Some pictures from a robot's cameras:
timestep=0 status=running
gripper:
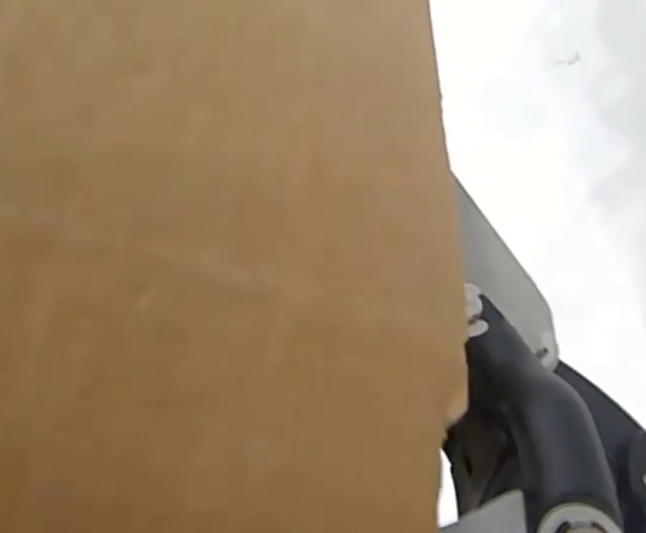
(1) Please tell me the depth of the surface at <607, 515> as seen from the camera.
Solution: 65 millimetres
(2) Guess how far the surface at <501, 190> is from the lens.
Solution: 422 millimetres
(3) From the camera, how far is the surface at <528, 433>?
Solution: 74 millimetres
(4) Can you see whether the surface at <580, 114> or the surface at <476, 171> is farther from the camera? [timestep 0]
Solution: the surface at <476, 171>
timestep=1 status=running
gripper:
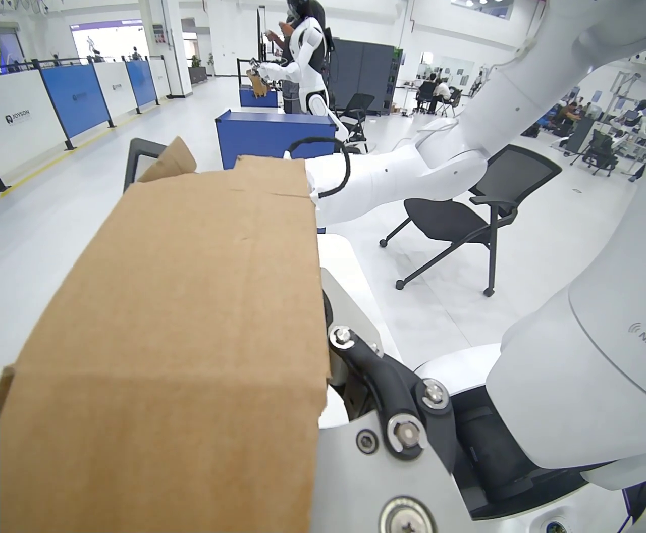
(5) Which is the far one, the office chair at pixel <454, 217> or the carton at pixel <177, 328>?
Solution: the office chair
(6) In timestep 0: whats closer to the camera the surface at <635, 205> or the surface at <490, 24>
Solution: the surface at <635, 205>
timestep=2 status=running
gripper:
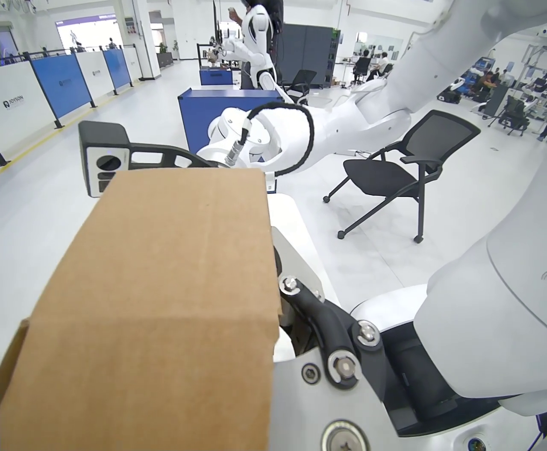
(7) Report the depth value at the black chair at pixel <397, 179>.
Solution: 1305 millimetres
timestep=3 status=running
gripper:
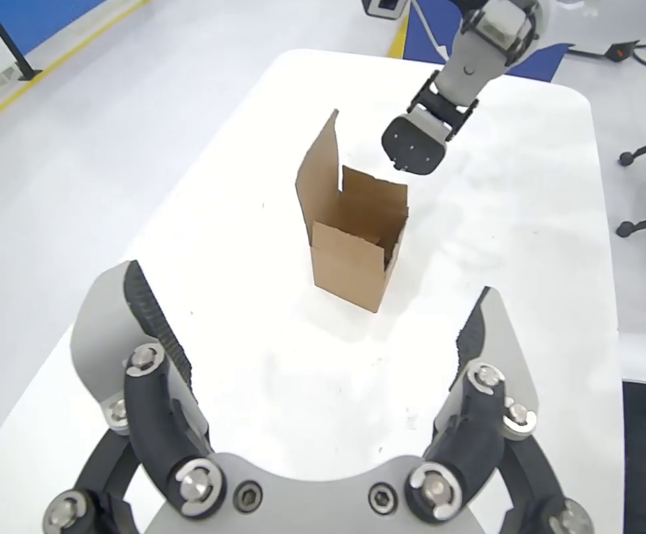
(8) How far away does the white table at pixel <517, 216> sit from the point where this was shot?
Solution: 421 millimetres
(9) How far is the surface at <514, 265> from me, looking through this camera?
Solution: 384 millimetres
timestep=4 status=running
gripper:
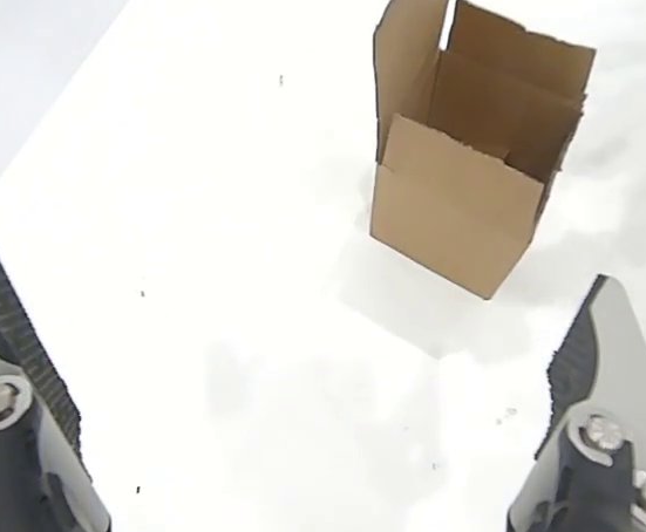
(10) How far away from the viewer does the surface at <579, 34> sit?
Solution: 399 millimetres
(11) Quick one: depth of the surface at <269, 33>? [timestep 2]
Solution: 1770 millimetres
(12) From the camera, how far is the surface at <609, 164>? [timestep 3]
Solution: 1395 millimetres
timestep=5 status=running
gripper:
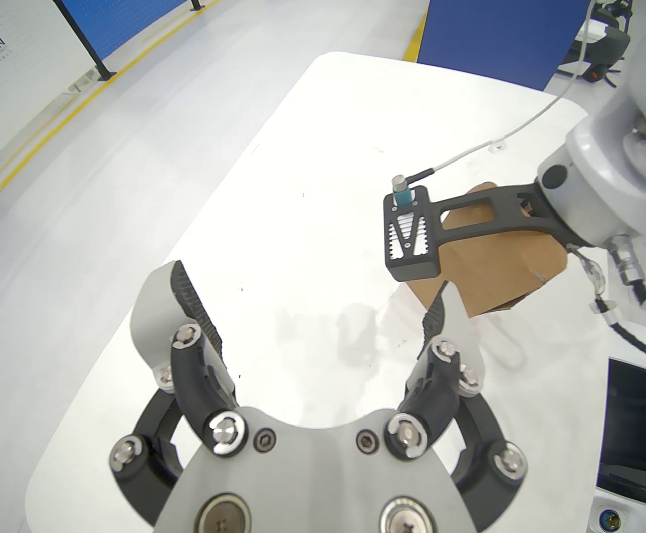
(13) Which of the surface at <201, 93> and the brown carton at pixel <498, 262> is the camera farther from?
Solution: the surface at <201, 93>
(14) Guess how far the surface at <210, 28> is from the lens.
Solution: 2134 millimetres
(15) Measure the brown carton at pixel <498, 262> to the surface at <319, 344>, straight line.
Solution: 200 millimetres
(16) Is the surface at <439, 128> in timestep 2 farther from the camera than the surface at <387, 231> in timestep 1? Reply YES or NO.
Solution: NO
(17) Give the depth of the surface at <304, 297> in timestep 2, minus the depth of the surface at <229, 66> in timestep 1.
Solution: -5896 millimetres
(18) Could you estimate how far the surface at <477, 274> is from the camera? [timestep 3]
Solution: 378 millimetres
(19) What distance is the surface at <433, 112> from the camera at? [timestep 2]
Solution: 1267 millimetres
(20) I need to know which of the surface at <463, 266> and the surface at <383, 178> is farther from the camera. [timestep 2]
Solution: the surface at <383, 178>
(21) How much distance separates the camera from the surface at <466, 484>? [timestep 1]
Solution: 656 millimetres
